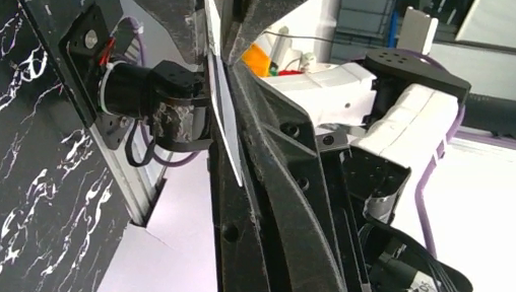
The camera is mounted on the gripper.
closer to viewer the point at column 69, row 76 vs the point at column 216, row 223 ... the point at column 216, row 223
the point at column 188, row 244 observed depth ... 714 millimeters
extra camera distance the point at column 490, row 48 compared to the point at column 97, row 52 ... 2829 millimeters
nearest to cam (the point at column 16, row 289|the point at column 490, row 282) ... the point at column 16, row 289
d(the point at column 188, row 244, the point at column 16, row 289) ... 312 millimeters
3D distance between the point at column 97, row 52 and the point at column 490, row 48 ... 3395 millimeters
